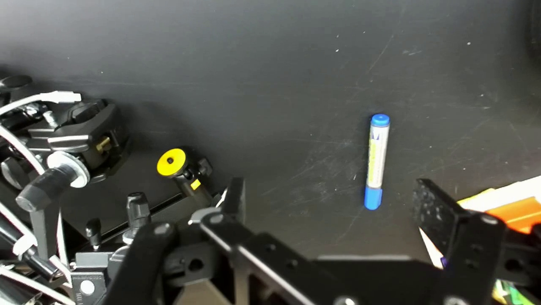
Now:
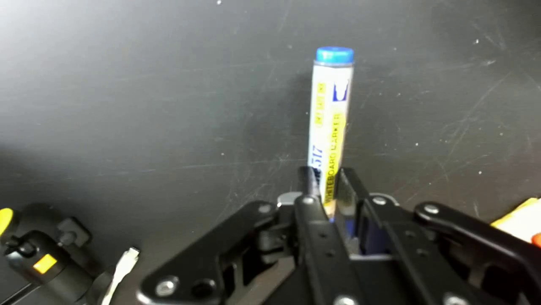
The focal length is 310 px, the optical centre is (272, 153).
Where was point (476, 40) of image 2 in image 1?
[482, 94]
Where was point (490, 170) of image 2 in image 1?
[470, 168]
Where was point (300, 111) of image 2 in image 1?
[366, 117]
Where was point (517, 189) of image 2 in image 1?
[483, 182]
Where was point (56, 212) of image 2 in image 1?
[195, 153]
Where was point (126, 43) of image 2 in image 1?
[273, 64]
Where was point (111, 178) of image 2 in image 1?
[237, 138]
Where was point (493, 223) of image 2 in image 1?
[462, 200]
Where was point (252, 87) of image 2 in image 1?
[341, 100]
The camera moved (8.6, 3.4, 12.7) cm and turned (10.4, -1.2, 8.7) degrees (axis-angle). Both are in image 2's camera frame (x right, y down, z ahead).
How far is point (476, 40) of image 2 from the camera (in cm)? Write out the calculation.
Same point in image 1: (482, 94)
Lens distortion: small
With the camera's turn undone = (482, 94) rotated by (-10.4, 1.2, -8.7) degrees = (479, 119)
Disparity in y = 119 - 40 = 79 px
Pixels from centre = 119 - 153 = -34 px
Depth = (focal length * move down - pixels from centre * move ahead) / disparity = (310 * 3.4 - (-34) * 12.7) / 79 = (1054 - (-431.8)) / 79 = 1485.8 / 79 = 18.8 cm
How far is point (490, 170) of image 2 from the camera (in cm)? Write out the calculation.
Same point in image 1: (470, 168)
Lens distortion: small
With the camera's turn undone = (470, 168) rotated by (-10.4, 1.2, -8.7) degrees = (487, 194)
Disparity in y = 194 - 170 = 24 px
Pixels from centre = 194 - 153 = 41 px
Depth = (focal length * move down - pixels from centre * move ahead) / disparity = (310 * 3.4 - 41 * 12.7) / 24 = (1054 - 520.7) / 24 = 533.3 / 24 = 22.2 cm
